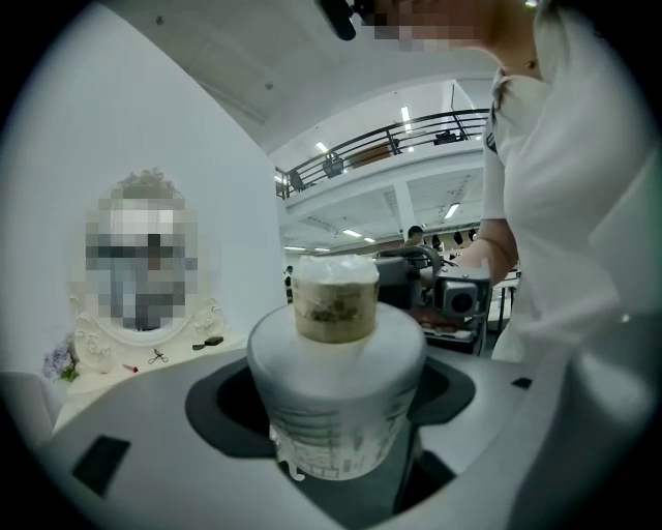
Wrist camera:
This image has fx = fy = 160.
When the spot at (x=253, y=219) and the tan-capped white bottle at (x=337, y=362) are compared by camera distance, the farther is the spot at (x=253, y=219).
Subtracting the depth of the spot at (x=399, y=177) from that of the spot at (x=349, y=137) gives 21.5in.
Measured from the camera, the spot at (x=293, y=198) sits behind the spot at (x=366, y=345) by 129.0in.
